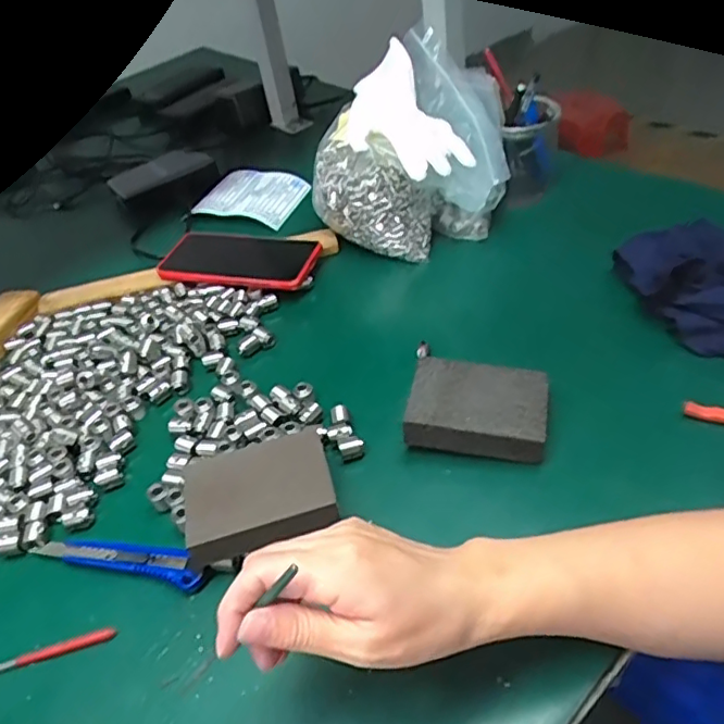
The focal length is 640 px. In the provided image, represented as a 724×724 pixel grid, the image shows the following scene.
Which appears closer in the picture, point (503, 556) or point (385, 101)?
point (503, 556)

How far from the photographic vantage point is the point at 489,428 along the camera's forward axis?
0.441m

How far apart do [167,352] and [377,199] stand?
0.768 ft

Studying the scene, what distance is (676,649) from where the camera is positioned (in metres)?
0.331

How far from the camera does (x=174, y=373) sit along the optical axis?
543mm

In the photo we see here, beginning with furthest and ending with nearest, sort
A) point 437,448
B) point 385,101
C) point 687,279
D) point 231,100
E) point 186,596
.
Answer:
point 231,100, point 385,101, point 687,279, point 437,448, point 186,596

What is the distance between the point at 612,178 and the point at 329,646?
58.1 centimetres

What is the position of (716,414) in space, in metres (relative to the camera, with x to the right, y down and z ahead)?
(0.251, 0.037, 0.451)

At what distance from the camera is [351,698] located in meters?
0.355

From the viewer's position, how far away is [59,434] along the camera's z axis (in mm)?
499

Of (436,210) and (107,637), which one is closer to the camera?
(107,637)

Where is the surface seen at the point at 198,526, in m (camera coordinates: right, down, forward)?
(-0.103, 0.104, 0.402)

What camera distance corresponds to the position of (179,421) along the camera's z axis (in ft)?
1.644

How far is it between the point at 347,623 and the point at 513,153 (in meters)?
0.483

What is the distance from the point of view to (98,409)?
20.53 inches

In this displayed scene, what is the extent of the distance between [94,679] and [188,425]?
0.185 meters

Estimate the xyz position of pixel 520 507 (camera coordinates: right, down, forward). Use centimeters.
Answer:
(11.9, 10.9, 48.0)

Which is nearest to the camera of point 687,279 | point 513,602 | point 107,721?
point 513,602

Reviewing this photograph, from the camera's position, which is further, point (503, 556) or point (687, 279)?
point (687, 279)

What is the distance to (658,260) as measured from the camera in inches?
20.70

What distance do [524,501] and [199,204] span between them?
1.592 feet

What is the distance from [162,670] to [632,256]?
467mm

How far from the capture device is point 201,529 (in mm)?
401
